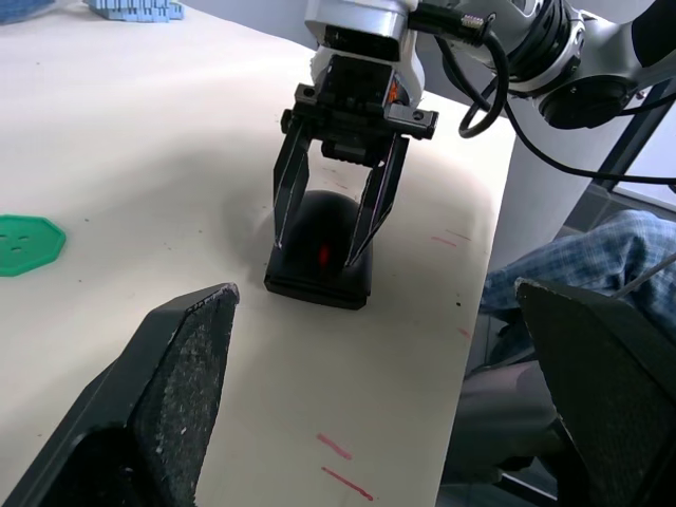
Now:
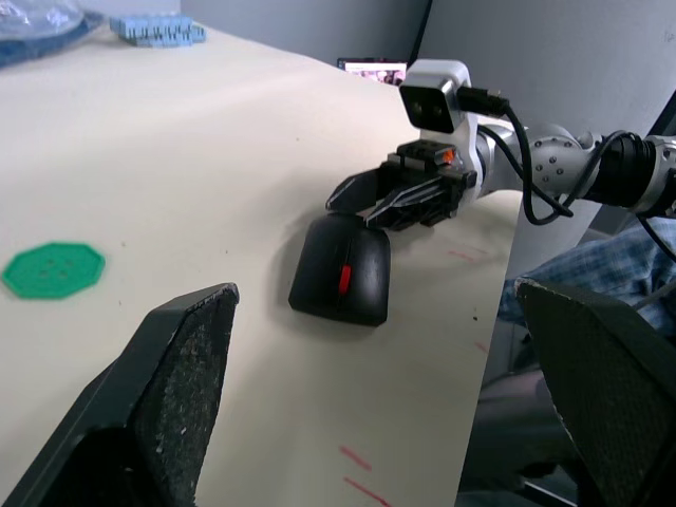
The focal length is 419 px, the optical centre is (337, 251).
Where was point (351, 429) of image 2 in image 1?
[330, 416]
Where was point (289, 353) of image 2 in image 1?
[266, 336]
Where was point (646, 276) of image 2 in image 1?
[620, 271]
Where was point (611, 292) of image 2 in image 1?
[585, 286]
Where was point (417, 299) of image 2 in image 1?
[400, 284]
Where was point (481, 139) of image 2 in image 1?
moved
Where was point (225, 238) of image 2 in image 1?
[199, 216]
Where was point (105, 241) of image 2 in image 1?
[66, 216]
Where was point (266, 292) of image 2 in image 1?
[242, 273]
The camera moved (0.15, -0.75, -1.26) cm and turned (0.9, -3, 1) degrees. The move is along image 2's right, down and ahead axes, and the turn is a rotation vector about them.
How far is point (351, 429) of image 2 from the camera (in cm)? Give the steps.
Match in image 1: (330, 416)
Lens distortion: small
Corrected for the turn = (330, 416) rotated by (-0.9, 3, -1) degrees = (355, 424)
Parallax in y = 424 - 429 = -5 px, too small to triangulate
Depth by eye ≈ 19.1 cm
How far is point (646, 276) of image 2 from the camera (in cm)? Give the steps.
Match in image 1: (620, 271)
Lens distortion: small
Corrected for the turn = (620, 271) rotated by (-0.9, 3, -1) degrees = (654, 273)
Parallax in x = 654 - 646 = 8 px, too small to triangulate
Depth by eye ≈ 72.3 cm
